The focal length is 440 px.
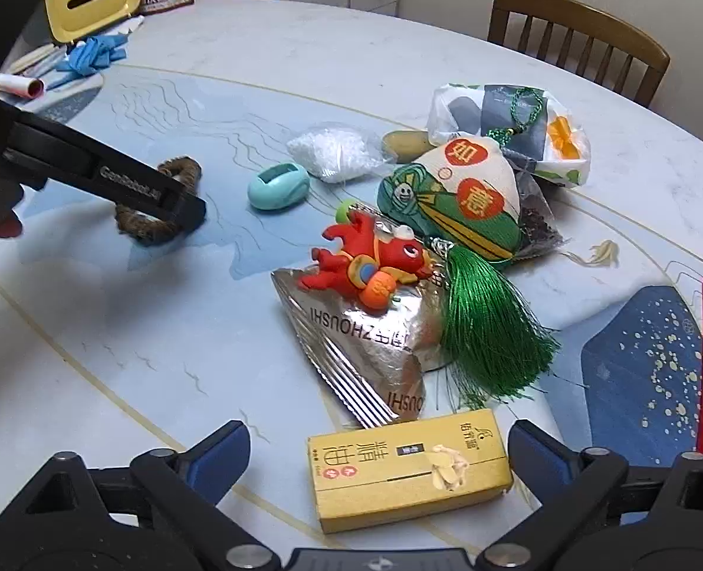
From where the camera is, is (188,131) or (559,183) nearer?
(559,183)

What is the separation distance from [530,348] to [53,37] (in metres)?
0.74

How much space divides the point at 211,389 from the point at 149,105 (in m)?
0.32

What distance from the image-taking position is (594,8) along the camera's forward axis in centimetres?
78.1

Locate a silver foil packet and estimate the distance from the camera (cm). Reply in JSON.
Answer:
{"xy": [360, 353], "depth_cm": 18.0}

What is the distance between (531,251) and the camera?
0.24 meters

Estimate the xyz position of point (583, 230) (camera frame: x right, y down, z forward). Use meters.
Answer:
(0.160, -0.040, 0.275)

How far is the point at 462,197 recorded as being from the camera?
0.20m

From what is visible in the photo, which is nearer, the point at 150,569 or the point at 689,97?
the point at 150,569

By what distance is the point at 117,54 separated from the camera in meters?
0.47

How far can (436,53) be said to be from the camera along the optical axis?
1.539ft

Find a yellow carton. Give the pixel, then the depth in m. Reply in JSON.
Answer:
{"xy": [410, 471], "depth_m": 0.139}

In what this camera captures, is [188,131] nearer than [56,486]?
No

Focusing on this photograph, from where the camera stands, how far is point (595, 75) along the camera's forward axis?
911 millimetres

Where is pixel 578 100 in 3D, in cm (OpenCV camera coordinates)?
(25.4, -21.8, 42.7)

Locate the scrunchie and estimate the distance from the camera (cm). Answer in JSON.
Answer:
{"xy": [180, 167], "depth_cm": 27.5}

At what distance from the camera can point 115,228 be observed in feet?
0.85

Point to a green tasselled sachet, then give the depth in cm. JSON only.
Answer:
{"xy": [466, 199], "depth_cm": 20.4}

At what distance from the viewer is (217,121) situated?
344 millimetres

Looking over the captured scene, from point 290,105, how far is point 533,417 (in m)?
0.32

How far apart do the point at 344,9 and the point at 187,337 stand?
592mm
